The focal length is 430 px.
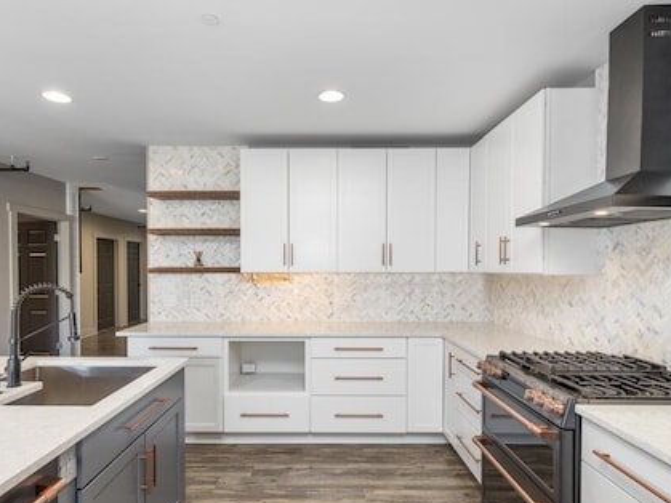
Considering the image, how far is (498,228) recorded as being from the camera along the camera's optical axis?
3.01 meters

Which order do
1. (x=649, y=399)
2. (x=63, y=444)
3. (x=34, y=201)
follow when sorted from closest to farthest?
(x=63, y=444), (x=649, y=399), (x=34, y=201)

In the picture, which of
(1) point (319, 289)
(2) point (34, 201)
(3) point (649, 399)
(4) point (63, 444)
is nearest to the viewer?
(4) point (63, 444)

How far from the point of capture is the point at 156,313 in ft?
12.8

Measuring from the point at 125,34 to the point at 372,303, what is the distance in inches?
109

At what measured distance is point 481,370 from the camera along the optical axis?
232 cm

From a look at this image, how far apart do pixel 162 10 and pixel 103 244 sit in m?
8.42

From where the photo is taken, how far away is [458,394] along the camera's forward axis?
3002mm

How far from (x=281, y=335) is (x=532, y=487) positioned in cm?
198

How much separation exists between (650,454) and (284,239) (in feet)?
9.12

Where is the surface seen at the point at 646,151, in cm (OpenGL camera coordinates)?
(132, 42, -193)

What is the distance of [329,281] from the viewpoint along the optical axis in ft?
13.0

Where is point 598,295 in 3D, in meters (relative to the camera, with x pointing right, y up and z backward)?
(1.49, -0.26, -2.50)

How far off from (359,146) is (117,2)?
7.94 ft

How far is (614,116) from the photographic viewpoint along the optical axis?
2.09m

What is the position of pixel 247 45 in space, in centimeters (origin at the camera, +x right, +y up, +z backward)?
(-44, 101, -217)

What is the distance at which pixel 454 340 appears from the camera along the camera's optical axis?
10.1 ft

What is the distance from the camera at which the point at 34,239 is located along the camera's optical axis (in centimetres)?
601

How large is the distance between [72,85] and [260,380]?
2530mm

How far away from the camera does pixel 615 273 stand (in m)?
2.37

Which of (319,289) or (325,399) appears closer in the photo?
(325,399)

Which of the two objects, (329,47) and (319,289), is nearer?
(329,47)

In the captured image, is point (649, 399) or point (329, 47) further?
point (329, 47)
